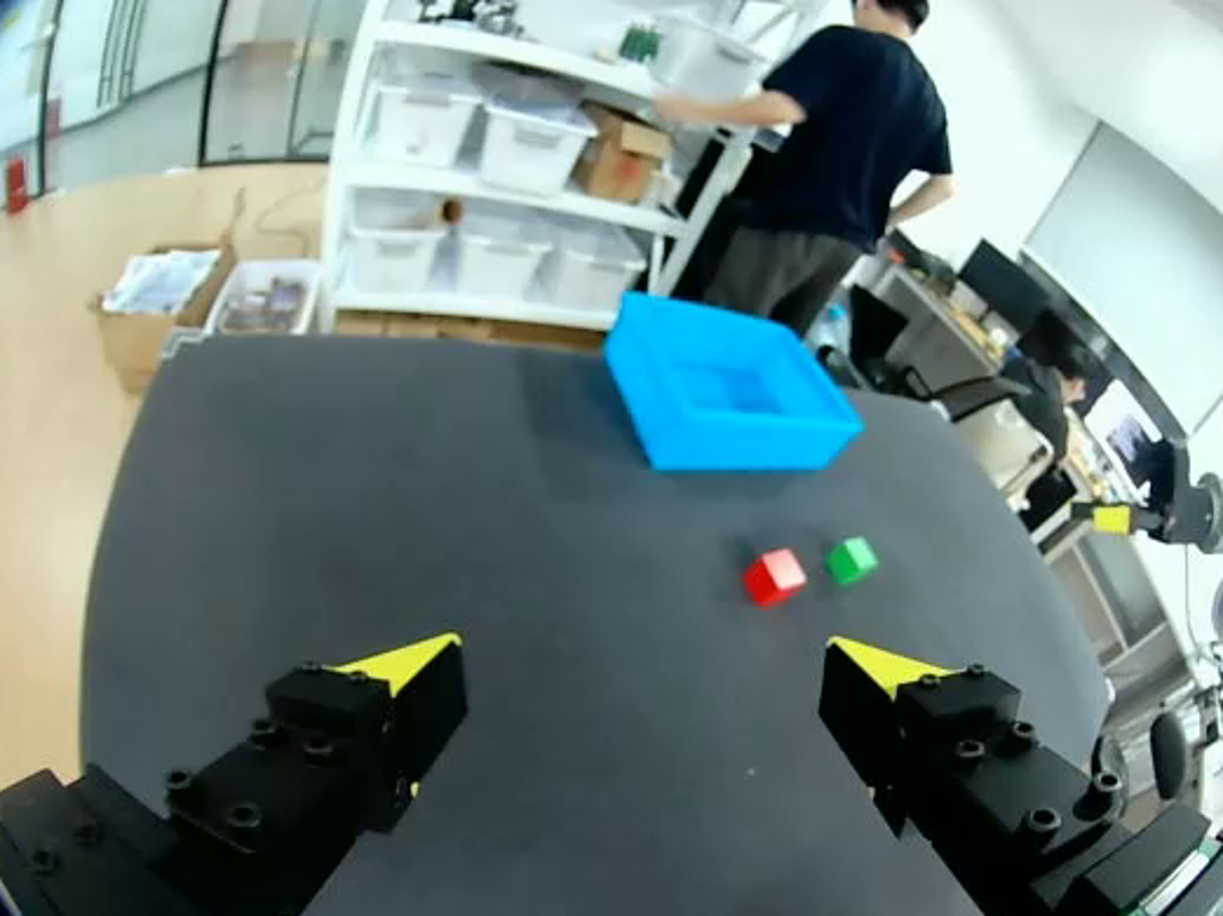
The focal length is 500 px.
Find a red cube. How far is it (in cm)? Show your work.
Position in the image: (775, 574)
Edge pixels: (746, 591), (799, 564)
Span in the image = √((799 − 746)² + (591 − 564)²) = 59 px
True span ≈ 4.4 cm
Distance from the camera = focal length × true span / span in the image = 500 × 4.4 / 59 = 37.3 cm
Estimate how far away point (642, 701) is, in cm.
26.9
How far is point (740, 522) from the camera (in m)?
0.411
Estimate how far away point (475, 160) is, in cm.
116.8
